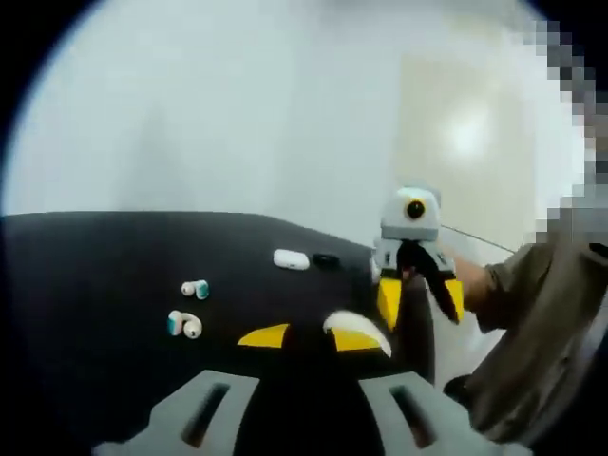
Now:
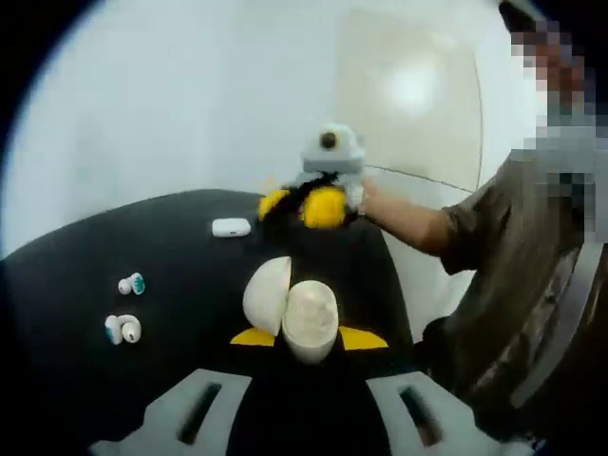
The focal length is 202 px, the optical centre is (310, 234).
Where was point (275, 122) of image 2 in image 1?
[341, 163]
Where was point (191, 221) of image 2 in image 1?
[254, 246]
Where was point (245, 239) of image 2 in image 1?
[304, 273]
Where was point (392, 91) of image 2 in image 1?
[451, 143]
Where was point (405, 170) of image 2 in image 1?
[457, 225]
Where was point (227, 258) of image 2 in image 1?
[287, 287]
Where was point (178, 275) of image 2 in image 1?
[240, 292]
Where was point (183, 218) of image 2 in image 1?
[246, 241]
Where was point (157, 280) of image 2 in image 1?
[219, 291]
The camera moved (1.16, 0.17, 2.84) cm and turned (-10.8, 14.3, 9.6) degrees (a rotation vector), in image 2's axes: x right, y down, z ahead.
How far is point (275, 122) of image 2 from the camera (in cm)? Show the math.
In image 1: (341, 163)
Lens distortion: too large to triangulate
Depth ≈ 65.0 cm
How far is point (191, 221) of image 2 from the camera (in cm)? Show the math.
In image 1: (254, 246)
Lens distortion: too large to triangulate
Depth ≈ 32.6 cm
